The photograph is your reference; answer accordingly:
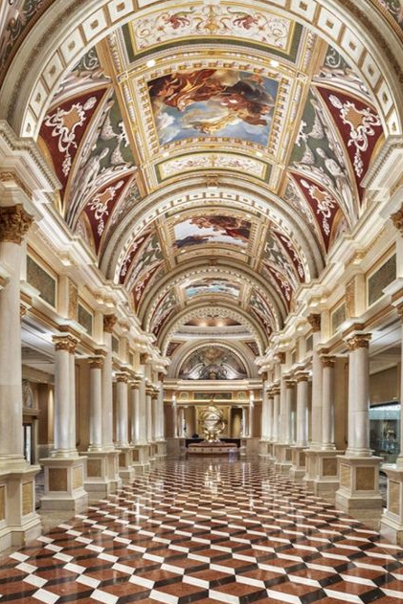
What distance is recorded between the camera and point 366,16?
376 inches

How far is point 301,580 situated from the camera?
282 inches

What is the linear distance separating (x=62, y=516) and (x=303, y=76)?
10.2 metres

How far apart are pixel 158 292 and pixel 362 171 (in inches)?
636

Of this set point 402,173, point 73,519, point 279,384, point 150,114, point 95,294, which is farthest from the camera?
point 279,384

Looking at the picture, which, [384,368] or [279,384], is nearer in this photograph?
[384,368]

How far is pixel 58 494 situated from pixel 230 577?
262 inches

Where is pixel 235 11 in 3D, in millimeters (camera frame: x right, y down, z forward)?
(634, -5510, 11503)

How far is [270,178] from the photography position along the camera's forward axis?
18.5 metres

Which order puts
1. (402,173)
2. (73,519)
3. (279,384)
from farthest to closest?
(279,384)
(73,519)
(402,173)

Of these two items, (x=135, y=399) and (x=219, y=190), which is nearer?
(x=219, y=190)

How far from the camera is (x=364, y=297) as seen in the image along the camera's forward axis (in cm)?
1354

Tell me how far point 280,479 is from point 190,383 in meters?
29.0

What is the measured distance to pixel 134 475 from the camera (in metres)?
22.0

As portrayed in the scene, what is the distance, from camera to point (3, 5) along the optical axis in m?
8.61

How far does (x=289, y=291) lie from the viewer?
26.0 metres

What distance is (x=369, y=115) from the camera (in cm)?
1182

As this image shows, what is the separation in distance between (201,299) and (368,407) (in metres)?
23.9

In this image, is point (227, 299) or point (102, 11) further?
point (227, 299)

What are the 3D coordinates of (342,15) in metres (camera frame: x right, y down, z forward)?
(2.25, -4.57, 9.70)

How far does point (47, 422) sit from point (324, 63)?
18.1 metres

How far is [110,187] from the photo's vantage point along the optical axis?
16.5 m

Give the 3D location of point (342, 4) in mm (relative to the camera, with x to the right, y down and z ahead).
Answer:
(2233, -4724, 9638)
